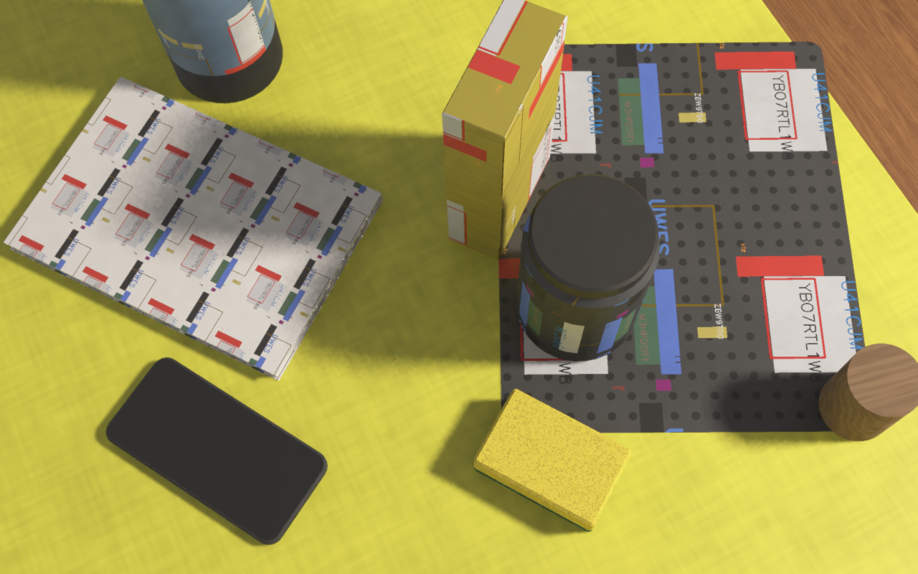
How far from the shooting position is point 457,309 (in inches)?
31.87

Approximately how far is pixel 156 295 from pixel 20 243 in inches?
4.48

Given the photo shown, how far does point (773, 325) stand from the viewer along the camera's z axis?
0.801 meters

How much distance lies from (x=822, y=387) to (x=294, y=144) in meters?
0.433

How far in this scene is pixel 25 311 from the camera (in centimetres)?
81.4

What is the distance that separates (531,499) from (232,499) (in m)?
0.203

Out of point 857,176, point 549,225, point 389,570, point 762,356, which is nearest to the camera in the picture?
point 549,225

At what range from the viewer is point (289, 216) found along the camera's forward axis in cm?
82.5

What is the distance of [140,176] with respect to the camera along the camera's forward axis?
83.9 centimetres

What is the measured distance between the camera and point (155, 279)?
2.651 feet

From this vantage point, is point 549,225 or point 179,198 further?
point 179,198

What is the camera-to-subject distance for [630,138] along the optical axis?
859 millimetres

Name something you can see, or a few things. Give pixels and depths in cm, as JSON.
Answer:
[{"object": "phone", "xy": [217, 450], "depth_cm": 76.5}, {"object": "book", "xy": [197, 225], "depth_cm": 82.3}]

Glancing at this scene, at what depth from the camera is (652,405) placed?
780 millimetres

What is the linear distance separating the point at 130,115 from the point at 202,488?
300 millimetres

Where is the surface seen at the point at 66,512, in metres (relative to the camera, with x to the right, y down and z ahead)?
(-0.269, 0.155, 0.759)

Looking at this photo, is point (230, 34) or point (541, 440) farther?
point (230, 34)

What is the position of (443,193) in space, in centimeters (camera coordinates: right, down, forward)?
(-1.2, -7.1, 84.5)
